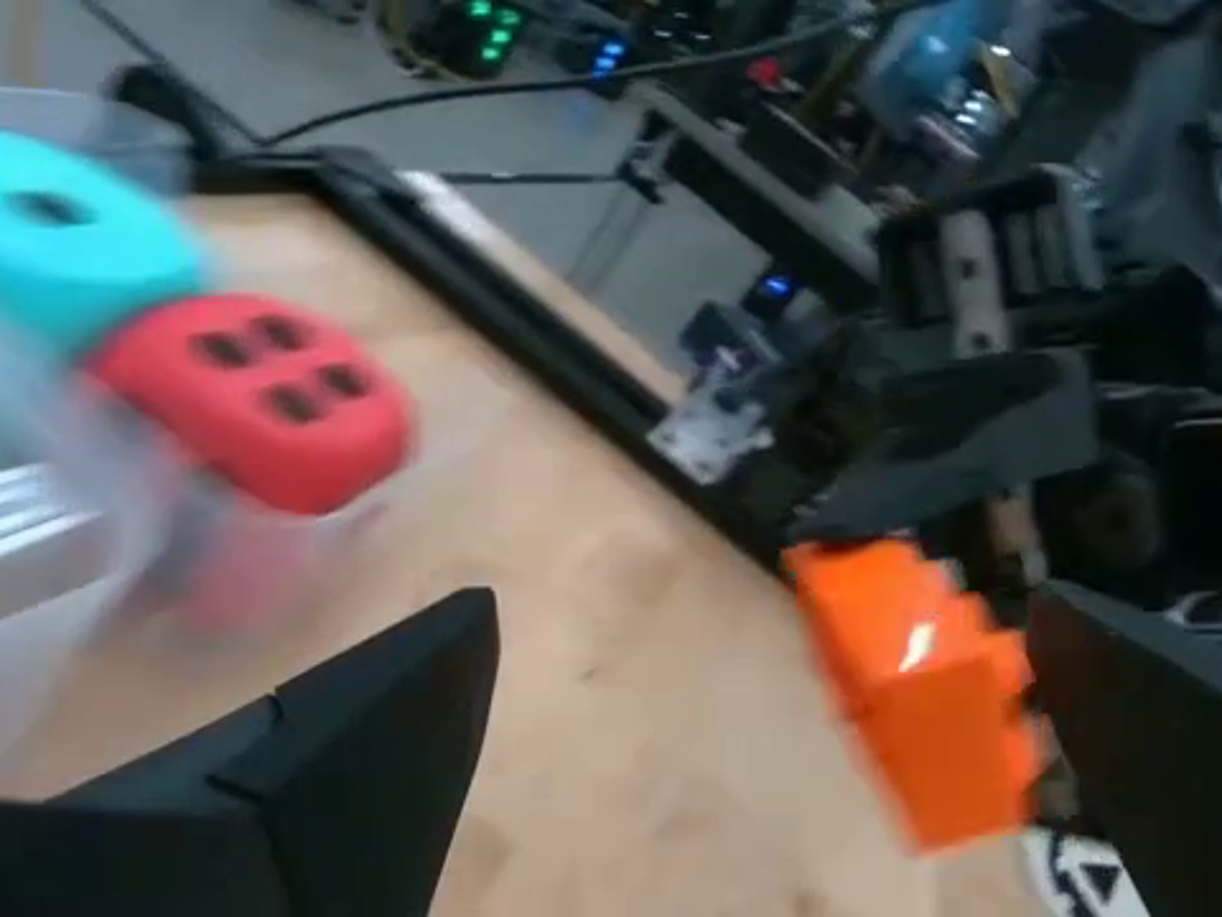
Would pulling the red die at pixel column 243, row 370 to the right bring it closer to the centre of the photo?
Answer:
yes
A guess about which side of the cyan dotted die at pixel column 54, row 240 the red die at pixel column 243, row 370 is on turned out incorrect. Which side was guessed, left or right?
Answer:
left
Sorting the image centre and the cyan dotted die at pixel column 54, row 240 by x descending, which comes first, the object or the centre?
Answer:
the centre
